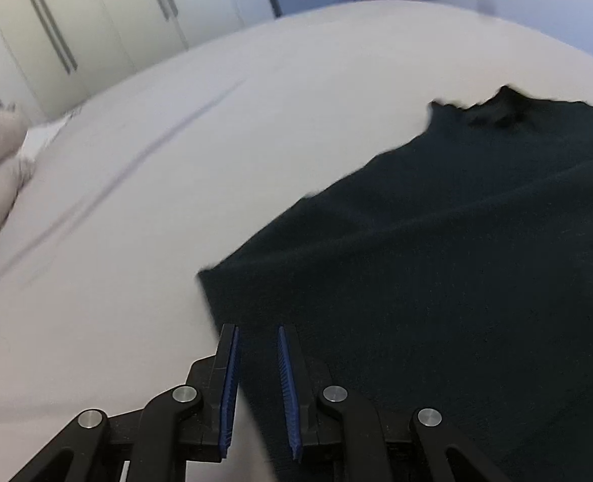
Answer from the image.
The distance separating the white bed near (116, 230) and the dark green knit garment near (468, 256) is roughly 26.9 centimeters.
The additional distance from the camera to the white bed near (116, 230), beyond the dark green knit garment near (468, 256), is 10.9 centimeters.
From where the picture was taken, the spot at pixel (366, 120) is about 26.0 centimeters away.
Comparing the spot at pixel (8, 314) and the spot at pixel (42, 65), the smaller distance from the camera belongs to the spot at pixel (8, 314).
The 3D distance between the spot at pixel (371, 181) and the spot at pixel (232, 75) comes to 44.3 centimeters.
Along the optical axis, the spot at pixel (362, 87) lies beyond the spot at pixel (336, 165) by 9.4 centimeters.
